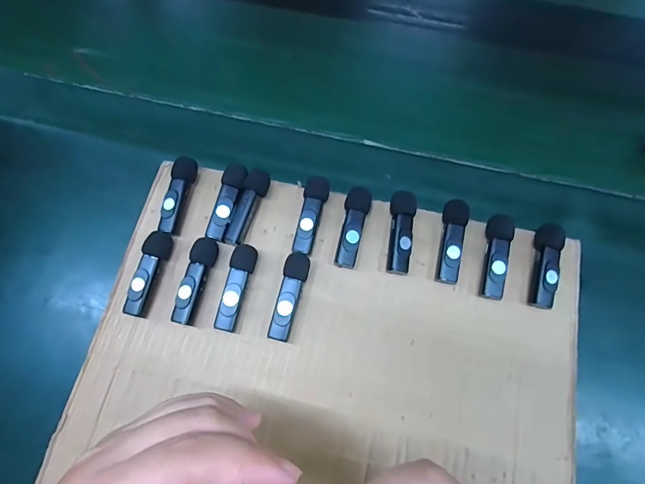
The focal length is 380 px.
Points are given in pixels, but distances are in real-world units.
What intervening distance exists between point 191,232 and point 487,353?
9.64 inches

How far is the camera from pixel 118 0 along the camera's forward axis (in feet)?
2.12

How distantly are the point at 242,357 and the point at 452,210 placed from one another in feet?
0.64

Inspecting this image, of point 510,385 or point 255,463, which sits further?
point 510,385

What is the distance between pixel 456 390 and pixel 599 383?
0.399 feet

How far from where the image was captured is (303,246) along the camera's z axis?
289mm

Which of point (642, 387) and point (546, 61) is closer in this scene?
point (642, 387)

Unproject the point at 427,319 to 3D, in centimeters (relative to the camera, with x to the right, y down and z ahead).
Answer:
(7.8, 5.7, 28.1)

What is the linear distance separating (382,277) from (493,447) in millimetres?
136

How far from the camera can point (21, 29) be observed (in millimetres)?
517

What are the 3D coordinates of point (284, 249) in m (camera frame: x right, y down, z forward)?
(-0.030, 0.006, 0.301)

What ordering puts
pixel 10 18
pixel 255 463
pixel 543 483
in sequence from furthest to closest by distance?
1. pixel 10 18
2. pixel 543 483
3. pixel 255 463

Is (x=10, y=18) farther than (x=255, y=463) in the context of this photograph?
Yes

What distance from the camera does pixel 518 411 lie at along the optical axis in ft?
0.86

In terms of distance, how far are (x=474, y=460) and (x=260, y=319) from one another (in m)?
0.18

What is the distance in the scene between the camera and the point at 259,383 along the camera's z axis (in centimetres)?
27.0

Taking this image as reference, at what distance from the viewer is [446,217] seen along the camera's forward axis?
0.29 metres

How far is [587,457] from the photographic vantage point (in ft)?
0.91

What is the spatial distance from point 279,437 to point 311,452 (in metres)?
0.02

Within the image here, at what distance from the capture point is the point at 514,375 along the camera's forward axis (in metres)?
0.27

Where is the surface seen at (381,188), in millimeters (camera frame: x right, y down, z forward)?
(53, -48, 339)

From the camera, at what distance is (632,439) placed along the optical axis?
0.28 metres

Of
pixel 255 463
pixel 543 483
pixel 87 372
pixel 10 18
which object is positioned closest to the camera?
pixel 255 463
